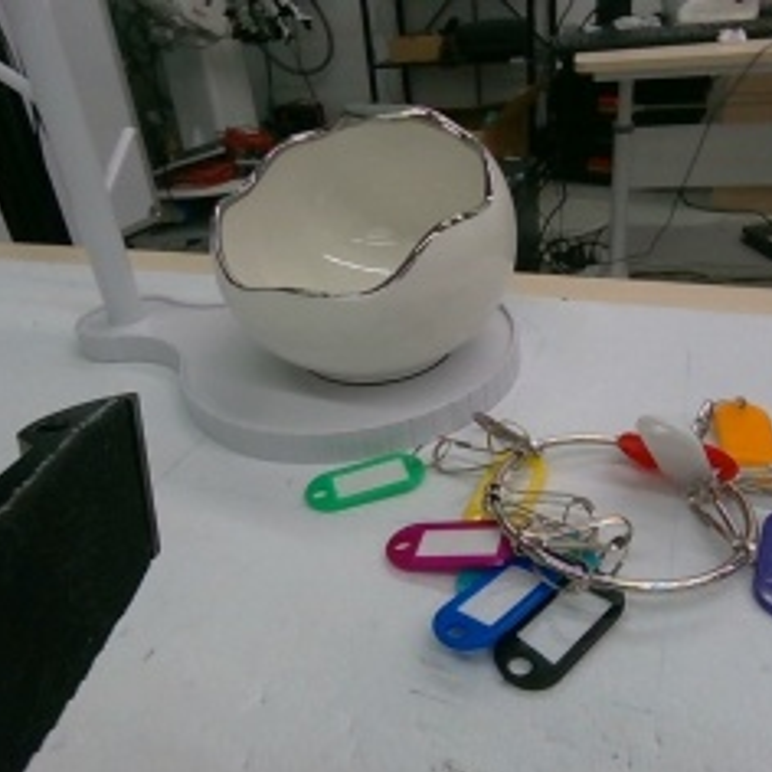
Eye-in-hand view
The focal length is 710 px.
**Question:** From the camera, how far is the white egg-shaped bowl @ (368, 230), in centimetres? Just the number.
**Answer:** 36.2

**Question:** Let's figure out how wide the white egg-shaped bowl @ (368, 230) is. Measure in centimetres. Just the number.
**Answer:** 12.4

